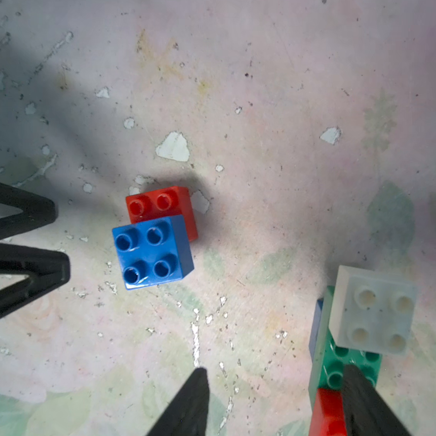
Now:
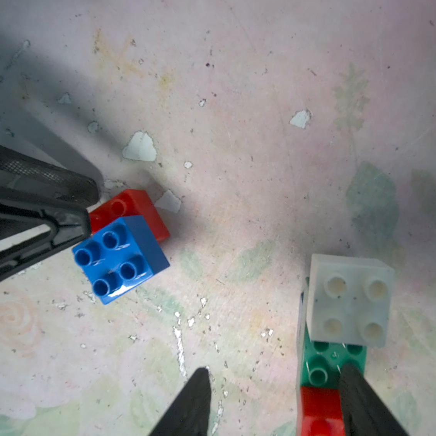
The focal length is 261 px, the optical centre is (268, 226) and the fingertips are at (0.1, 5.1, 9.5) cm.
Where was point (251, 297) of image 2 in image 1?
[269, 300]
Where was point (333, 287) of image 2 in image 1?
[363, 299]
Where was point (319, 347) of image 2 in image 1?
[340, 353]
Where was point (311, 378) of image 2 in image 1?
[329, 381]
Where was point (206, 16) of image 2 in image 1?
[249, 29]
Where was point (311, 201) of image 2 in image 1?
[334, 213]
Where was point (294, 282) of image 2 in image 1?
[311, 289]
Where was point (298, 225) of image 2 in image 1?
[319, 235]
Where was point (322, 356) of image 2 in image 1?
[340, 361]
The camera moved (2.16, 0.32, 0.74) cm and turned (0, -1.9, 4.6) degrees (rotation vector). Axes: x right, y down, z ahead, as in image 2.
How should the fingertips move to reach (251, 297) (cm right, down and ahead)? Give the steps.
Same point in image 1: (269, 300)
Lens distortion: small
Without the rotation = (269, 300) rotated by (0, 1.9, -4.6) degrees = (284, 299)
Parallax in x = 284 - 251 = 33 px
Pixels from centre = 284 - 268 = 16 px
Depth = (focal length * move right - pixels from centre * move ahead) / parallax = (261 * 2.16 - 16 * 0.74) / 33 = (563.76 - 11.84) / 33 = 551.92 / 33 = 16.7 cm
Right of the camera ~ -1.1 cm
Down from the camera ~ 4.2 cm
Offset = (right, down, depth) - fingertips = (-1.1, 4.2, 16.7) - (0.1, 5.1, 9.5) = (-1.2, -0.9, 7.2) cm
Would the fingertips close on that exact spot? no
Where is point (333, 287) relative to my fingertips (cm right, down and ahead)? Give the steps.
Same point in image 1: (363, 299)
Lens distortion: small
Without the rotation = (363, 299) rotated by (0, 1.9, -4.6) degrees = (379, 292)
Parallax in x = 379 - 333 = 46 px
Pixels from centre = 379 - 268 = 111 px
Depth = (focal length * move right - pixels from centre * move ahead) / parallax = (261 * 2.16 - 111 * 0.74) / 46 = (563.76 - 82.14) / 46 = 481.62 / 46 = 10.5 cm
Right of the camera ~ 2.6 cm
Down from the camera ~ 2.3 cm
Offset = (right, down, depth) - fingertips = (2.6, 2.3, 10.5) - (0.1, 5.1, 9.5) = (2.5, -2.8, 1.0) cm
Would the fingertips close on that exact spot? no
